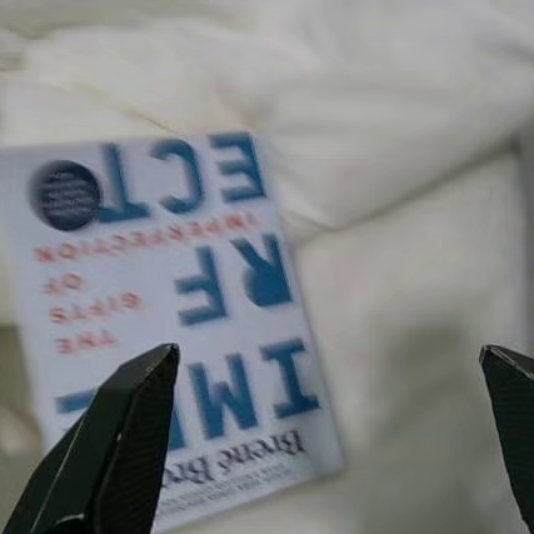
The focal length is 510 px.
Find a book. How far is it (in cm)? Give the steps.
Pixel: (145, 243)
Opposite edges: (122, 142), (207, 515)
Apparent size = sqrt((207 - 122)^2 + (515 - 142)^2) = 383 px
True size ≈ 20.4 cm
Distance = focal length * true size / apparent size = 510 * 20.4 / 383 = 27.2 cm
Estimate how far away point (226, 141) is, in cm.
29.2
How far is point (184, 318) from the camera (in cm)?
25.2
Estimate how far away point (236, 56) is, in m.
0.297
